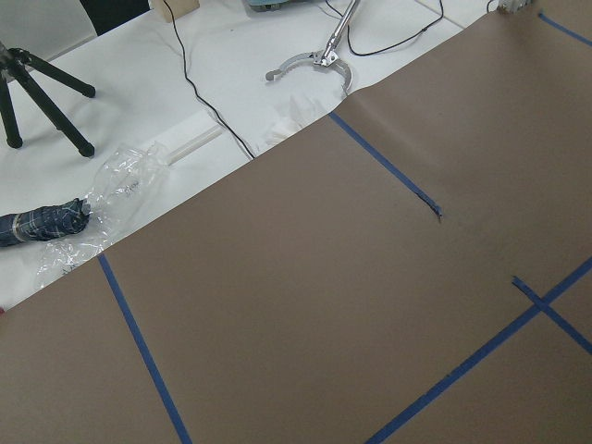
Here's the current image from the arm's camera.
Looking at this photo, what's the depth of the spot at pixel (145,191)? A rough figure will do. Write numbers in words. Seventy-seven centimetres.
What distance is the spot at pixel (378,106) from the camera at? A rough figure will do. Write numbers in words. Sixty-seven centimetres.
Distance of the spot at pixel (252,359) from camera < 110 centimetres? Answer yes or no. Yes.
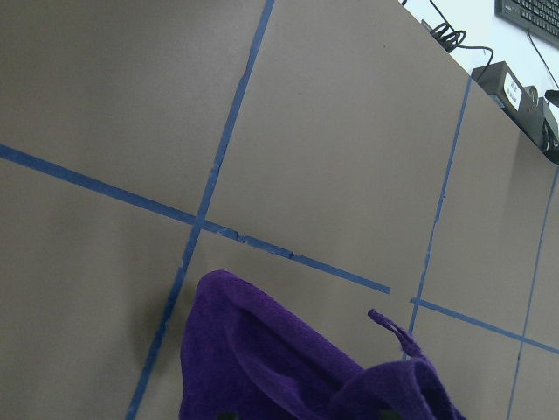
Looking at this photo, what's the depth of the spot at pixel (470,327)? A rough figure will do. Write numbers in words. Seventy-four centimetres.
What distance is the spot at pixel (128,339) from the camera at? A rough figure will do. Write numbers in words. Thirty-eight centimetres.
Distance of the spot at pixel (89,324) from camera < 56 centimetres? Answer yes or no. Yes.
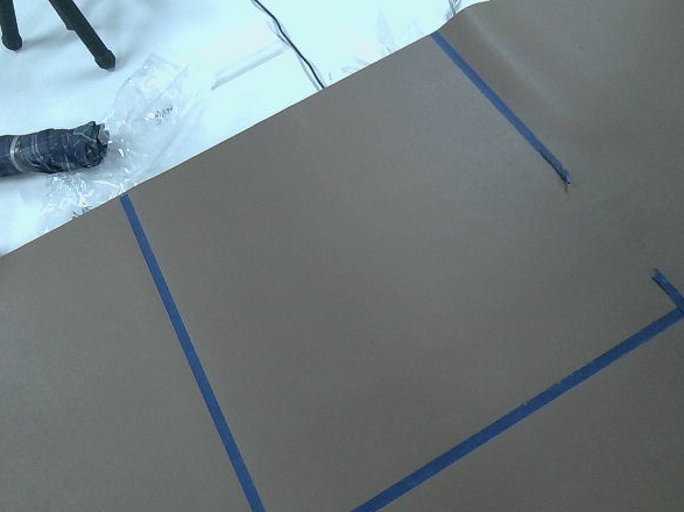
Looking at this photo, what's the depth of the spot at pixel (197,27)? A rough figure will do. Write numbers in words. Eighty-four centimetres.
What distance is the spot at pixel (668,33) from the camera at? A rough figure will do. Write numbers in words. Sixty centimetres.
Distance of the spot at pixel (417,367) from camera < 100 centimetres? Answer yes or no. Yes.
